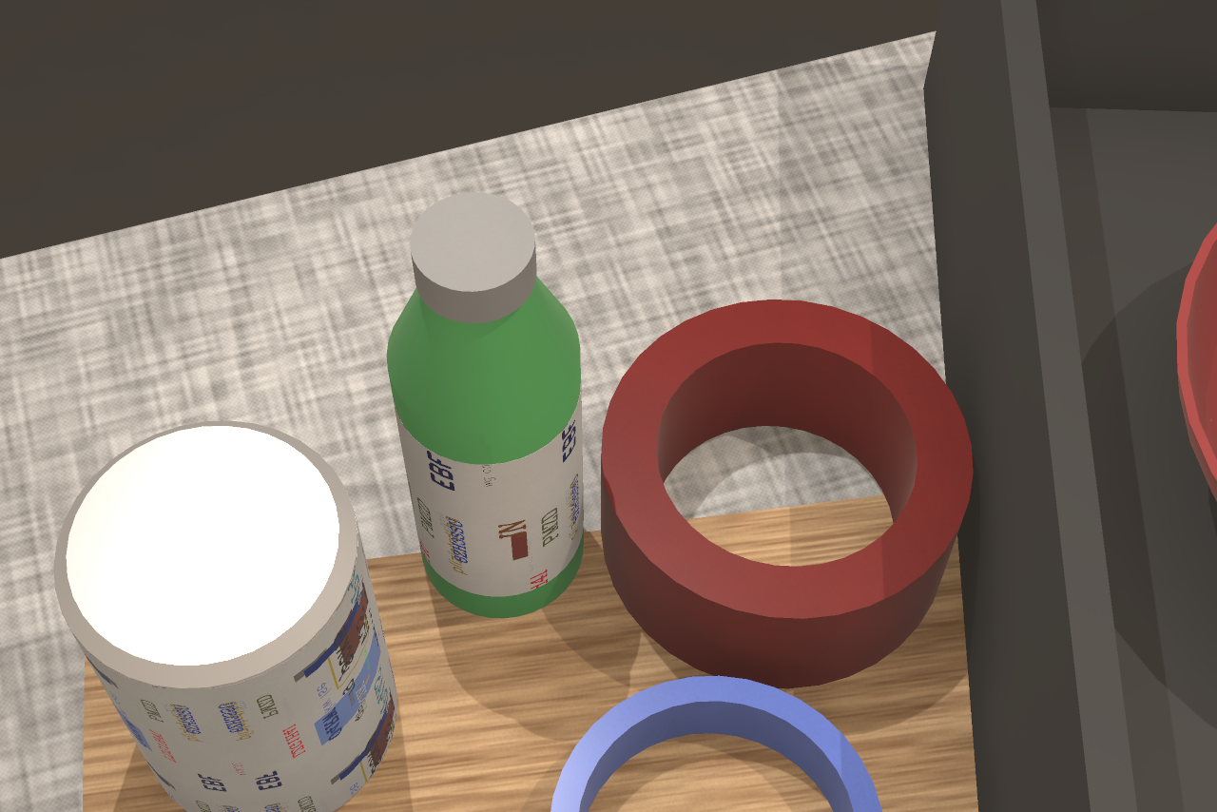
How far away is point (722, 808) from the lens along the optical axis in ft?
1.69

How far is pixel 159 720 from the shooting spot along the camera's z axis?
0.44 meters

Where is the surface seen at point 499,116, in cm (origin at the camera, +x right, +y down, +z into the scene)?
(-10.2, -27.1, 168.0)

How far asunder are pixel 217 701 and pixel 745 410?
213 mm

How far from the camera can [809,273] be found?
24.47 inches

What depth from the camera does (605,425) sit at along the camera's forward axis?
529 millimetres

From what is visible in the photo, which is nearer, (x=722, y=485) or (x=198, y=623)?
(x=198, y=623)

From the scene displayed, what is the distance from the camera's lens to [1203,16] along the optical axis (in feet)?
2.02

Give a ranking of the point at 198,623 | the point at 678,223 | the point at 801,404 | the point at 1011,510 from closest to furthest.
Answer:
the point at 198,623 < the point at 1011,510 < the point at 801,404 < the point at 678,223

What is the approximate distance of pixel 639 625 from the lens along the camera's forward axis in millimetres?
547

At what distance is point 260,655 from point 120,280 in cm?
23.7

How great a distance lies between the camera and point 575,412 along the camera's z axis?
48.0cm

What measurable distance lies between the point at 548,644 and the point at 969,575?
0.13 metres

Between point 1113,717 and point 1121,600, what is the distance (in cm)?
15.2

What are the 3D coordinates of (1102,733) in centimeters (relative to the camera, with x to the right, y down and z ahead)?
(11.0, 7.3, 40.1)

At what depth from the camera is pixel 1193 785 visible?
0.52 meters

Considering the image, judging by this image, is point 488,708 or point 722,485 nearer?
point 488,708

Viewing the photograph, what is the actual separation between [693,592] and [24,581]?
0.697 ft

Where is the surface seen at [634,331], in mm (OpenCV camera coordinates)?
(9, -25, 608)

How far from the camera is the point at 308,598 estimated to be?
0.43 metres

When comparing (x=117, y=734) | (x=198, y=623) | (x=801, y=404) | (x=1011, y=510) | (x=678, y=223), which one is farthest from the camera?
(x=678, y=223)

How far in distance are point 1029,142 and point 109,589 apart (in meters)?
0.27

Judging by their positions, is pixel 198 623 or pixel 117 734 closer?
pixel 198 623
